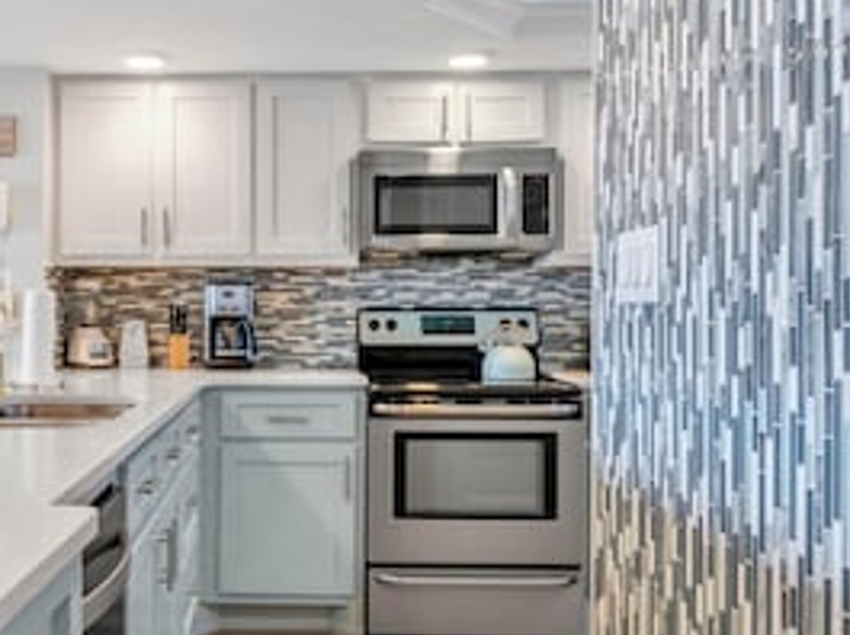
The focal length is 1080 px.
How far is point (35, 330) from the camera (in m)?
3.33
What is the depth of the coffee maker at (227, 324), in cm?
432.0
